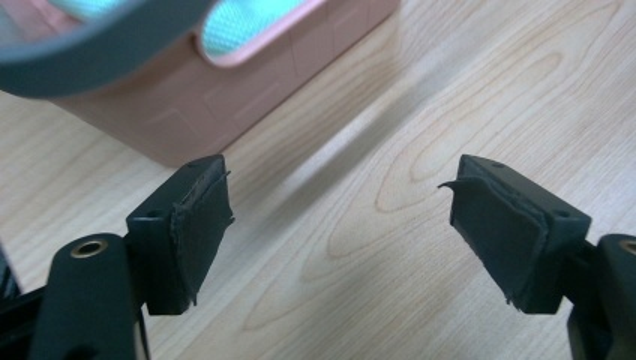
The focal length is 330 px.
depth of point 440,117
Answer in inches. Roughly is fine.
6
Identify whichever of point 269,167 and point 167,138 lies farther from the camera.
point 269,167
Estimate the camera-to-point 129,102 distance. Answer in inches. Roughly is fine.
4
